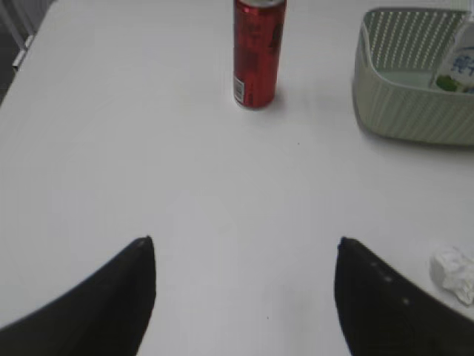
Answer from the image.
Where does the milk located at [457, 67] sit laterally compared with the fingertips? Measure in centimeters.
right 26.2 centimeters
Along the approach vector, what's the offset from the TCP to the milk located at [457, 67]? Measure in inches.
14.3 inches
